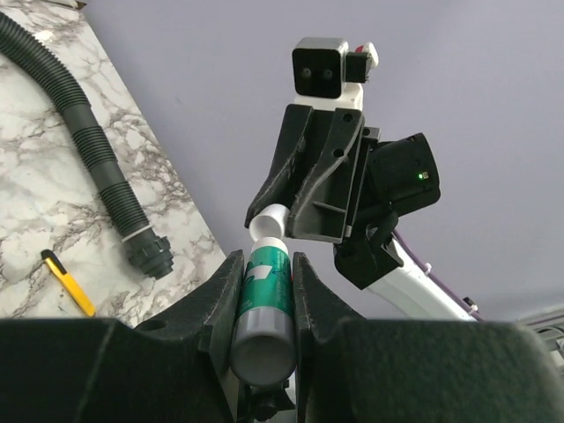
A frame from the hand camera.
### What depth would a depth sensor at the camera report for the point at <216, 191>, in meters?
Roughly 0.813 m.

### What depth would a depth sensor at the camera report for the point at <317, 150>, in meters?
Roughly 0.272 m.

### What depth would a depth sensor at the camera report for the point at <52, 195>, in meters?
Roughly 0.480 m.

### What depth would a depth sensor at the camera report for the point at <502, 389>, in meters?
Roughly 0.030 m.

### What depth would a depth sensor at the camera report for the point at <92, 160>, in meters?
Roughly 0.538 m.

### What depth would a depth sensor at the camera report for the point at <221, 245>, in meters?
Roughly 0.850 m.

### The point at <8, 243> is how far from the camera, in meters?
Close to 0.404 m.

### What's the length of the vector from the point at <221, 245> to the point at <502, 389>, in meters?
That's roughly 0.840 m.

